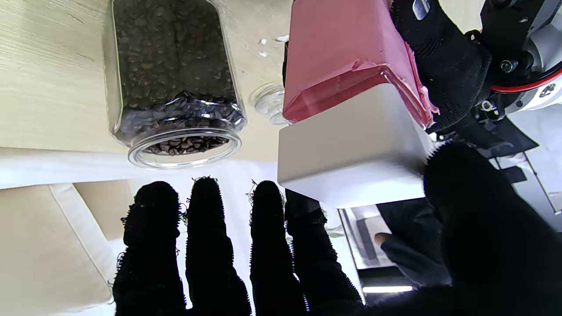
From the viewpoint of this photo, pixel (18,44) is 22 cm away.
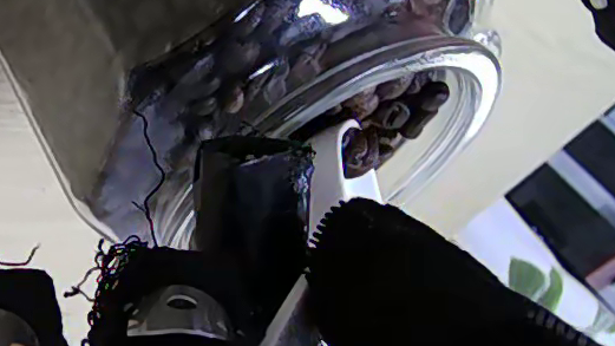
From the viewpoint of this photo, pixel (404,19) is 15 cm away.
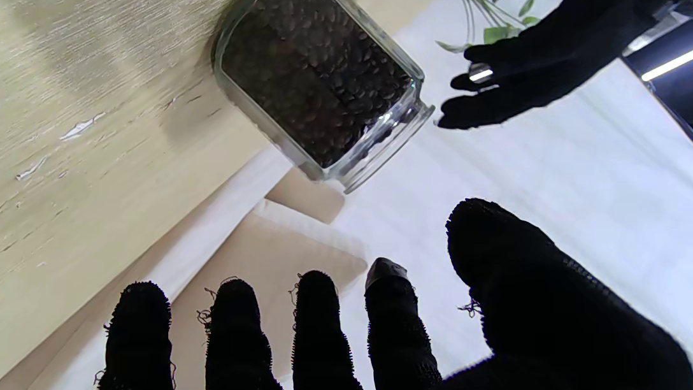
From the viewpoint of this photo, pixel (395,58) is 23 cm away.
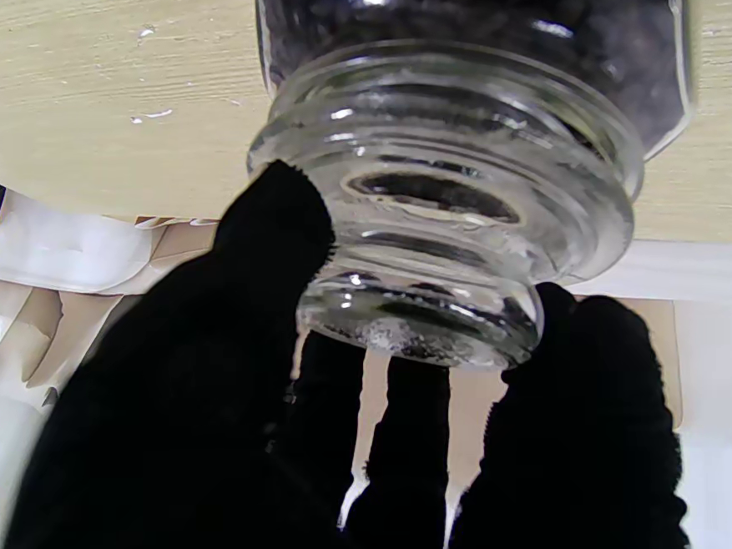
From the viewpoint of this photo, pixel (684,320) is 37 cm away.
